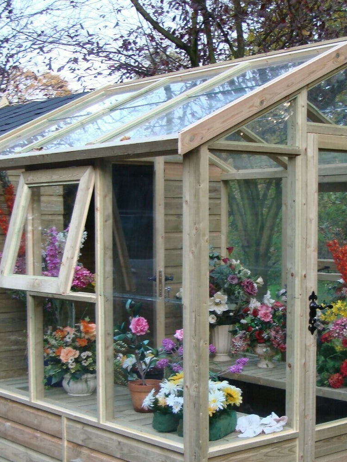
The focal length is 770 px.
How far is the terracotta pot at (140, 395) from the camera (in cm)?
460.9
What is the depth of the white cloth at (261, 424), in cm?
426.2
